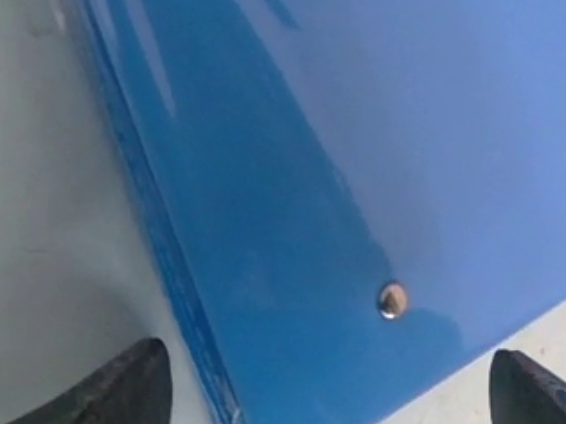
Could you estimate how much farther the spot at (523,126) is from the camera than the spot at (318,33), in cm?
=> 3.1
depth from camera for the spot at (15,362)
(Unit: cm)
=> 13.9
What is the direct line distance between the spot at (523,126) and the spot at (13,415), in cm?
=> 12.7
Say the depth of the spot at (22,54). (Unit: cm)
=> 13.6
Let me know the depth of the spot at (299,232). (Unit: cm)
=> 15.1
